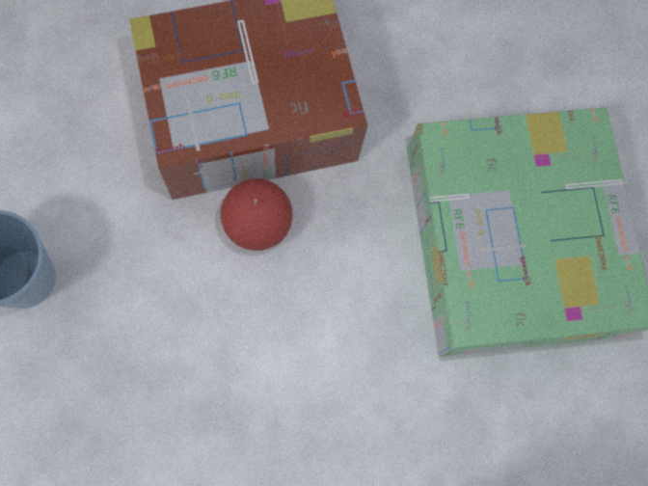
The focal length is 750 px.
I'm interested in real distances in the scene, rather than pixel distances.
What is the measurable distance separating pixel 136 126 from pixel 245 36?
0.14 m

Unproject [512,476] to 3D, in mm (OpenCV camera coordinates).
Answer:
(159, 198, 636)

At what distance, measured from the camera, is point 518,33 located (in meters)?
0.75

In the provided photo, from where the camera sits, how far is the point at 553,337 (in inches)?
24.00

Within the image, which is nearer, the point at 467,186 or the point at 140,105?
the point at 467,186

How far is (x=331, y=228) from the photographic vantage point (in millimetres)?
685

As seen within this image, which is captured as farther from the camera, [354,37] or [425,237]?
[354,37]

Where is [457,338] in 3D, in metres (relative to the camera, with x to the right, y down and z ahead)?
(0.107, 0.077, 0.604)

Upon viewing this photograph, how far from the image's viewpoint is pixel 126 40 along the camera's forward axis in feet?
2.37

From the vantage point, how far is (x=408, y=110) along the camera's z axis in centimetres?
72.0

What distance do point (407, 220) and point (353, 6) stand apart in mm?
227

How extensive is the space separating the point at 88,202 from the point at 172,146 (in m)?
0.12

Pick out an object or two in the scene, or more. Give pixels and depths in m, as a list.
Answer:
- box (247, 92): 0.626 m

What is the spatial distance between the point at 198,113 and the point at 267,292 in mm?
168

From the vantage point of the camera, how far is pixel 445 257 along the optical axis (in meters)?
0.62

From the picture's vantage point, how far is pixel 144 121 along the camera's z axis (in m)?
0.70

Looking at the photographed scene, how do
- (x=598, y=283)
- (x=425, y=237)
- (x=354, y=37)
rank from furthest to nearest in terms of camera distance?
(x=354, y=37) → (x=425, y=237) → (x=598, y=283)

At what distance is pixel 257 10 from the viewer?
2.122 feet
